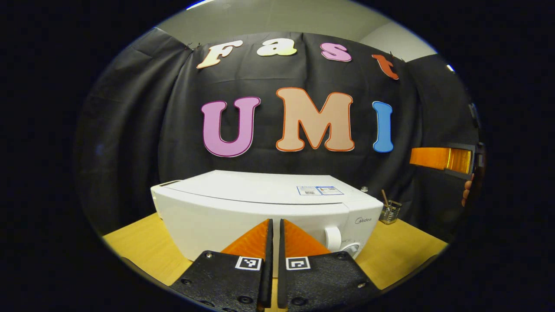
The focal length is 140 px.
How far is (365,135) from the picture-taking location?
525 mm

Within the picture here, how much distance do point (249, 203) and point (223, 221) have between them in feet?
0.151

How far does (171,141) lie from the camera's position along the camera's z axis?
23.69 inches

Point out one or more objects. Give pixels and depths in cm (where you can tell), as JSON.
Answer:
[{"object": "small wire basket", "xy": [390, 212]}, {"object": "yellow wooden desk", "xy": [139, 246]}, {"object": "microwave oven", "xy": [264, 212], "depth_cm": 15.7}, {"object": "round white knob", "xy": [333, 238], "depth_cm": 14.0}]

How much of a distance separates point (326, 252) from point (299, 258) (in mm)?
26

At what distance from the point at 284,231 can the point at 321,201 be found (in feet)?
0.325

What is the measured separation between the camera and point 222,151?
0.579m

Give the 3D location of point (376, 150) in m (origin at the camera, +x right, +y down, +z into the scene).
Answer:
(0.464, -0.046, 0.522)

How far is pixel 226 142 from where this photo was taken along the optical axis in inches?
22.62

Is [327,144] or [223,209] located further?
[327,144]

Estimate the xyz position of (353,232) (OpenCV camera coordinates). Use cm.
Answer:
(11.7, 12.7, 16.0)

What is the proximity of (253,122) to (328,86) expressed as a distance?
1.285 ft

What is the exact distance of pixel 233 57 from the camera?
1.881 ft

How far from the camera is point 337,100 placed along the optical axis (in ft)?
1.669

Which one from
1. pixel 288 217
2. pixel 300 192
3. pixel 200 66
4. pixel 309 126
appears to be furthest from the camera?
pixel 200 66

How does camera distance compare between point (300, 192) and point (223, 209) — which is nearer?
point (223, 209)

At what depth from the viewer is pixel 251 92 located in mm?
544

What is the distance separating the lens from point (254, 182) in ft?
0.981
